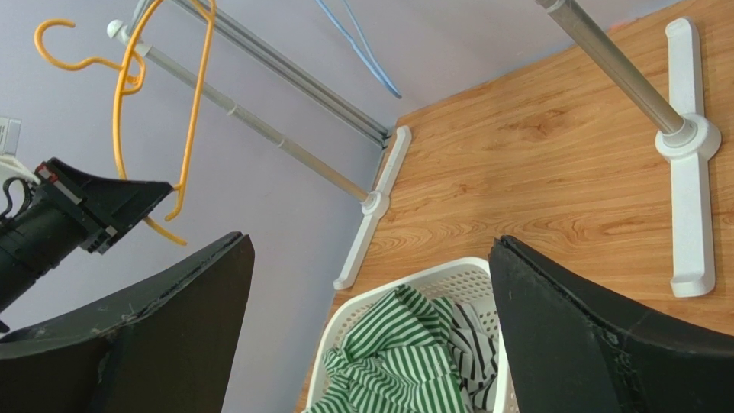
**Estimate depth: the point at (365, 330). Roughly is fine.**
25 inches

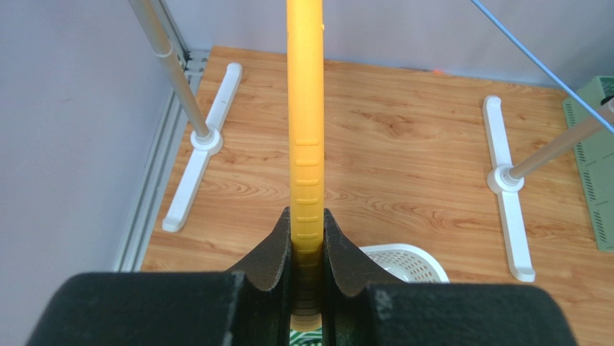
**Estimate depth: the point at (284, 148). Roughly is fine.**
25 inches

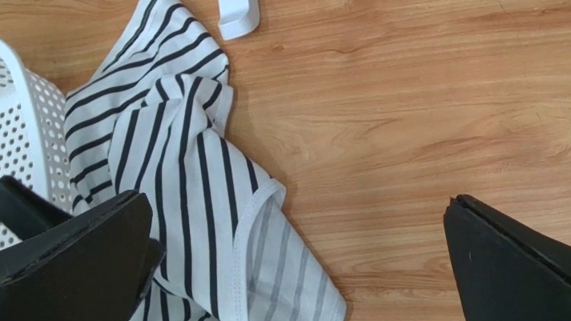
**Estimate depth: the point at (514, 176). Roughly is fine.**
14 inches

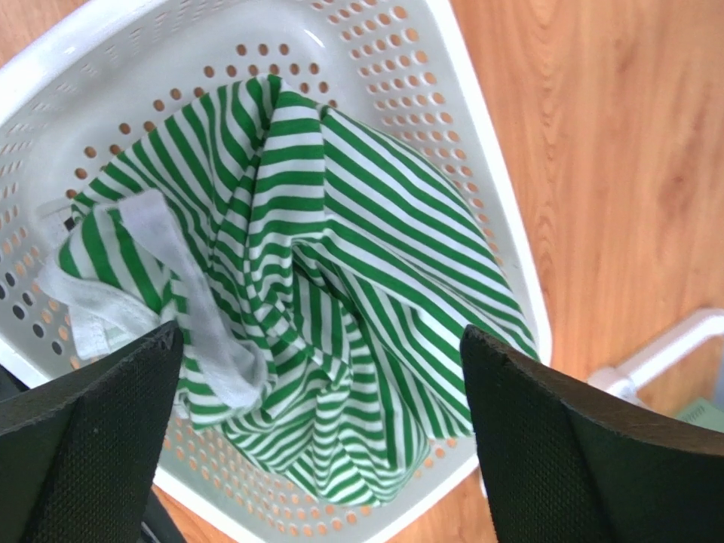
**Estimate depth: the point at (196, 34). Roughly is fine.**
10 inches

